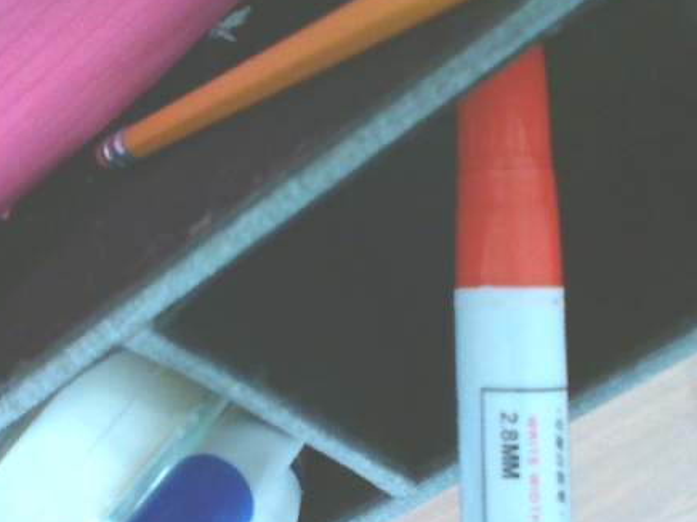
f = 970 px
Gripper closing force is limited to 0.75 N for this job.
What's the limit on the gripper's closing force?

0.75 N

quick check: the spot at <157, 373> or the spot at <151, 287> closer to cam?

the spot at <151, 287>

Which of the spot at <161, 519> or the spot at <340, 444> is the shorter distance from the camera?

the spot at <161, 519>

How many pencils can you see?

Just one

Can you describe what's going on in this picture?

A dark organizer with grey divider edges holds some stationery, including an orange pencil and a white marker with a red cap. A ridged pink object is in the top left corner, and a white item with a blue patch sits in a compartment at the bottom left. A pale wood-like surface shows at the bottom right.

Who's farther from the camera here, the spot at <527, 0> or the low grey felt holder at <305, 242>?

the low grey felt holder at <305, 242>

What is the distance between the camera and the slim white red-capped marker at <508, 332>? [cm]

~13.8 centimeters

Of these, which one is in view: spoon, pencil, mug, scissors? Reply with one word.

Pencil

